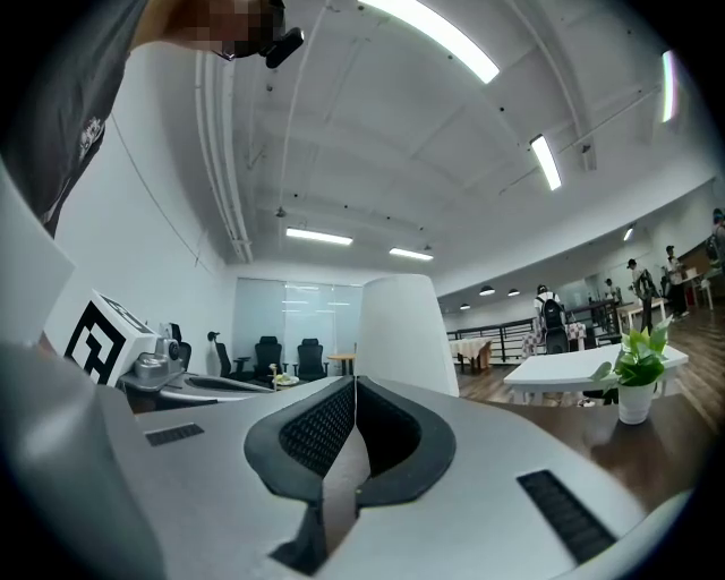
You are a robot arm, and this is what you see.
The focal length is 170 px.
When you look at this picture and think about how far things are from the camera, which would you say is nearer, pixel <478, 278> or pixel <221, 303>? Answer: Pixel <221, 303>, by the look of it.
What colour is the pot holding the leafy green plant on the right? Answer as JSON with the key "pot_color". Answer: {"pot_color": "white"}
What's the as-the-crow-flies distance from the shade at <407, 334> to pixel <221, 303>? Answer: It's about 3.88 meters.
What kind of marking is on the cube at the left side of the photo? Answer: It has a bold black-and-white square pattern, like a fiducial marker.
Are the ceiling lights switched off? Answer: No, they're lit.
